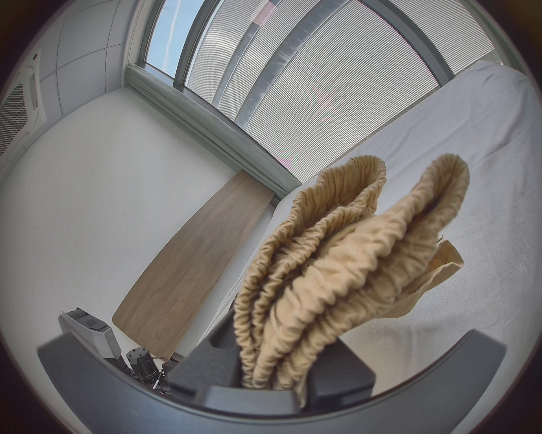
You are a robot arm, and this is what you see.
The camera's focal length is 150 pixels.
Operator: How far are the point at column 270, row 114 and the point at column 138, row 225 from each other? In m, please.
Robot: Approximately 1.238 m.
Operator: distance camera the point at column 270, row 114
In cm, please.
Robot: 100.1 cm, roughly.
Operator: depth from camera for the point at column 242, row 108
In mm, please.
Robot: Roughly 1048 mm.
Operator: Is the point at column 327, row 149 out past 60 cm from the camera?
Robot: yes
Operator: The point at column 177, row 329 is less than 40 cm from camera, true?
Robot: no
